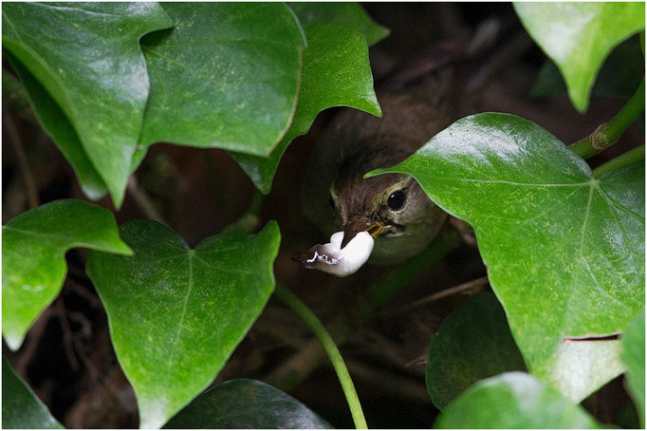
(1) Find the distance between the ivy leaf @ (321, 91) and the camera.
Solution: Roughly 155 mm from the viewpoint.
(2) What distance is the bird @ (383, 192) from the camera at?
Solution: It's 200 mm away.
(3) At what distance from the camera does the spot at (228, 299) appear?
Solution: Approximately 146 mm.
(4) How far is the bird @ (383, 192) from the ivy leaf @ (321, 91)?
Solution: Somewhere around 49 mm.
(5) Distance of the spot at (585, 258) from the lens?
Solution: It's roughly 147 mm from the lens.
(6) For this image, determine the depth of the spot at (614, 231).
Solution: I'd estimate 151 mm.
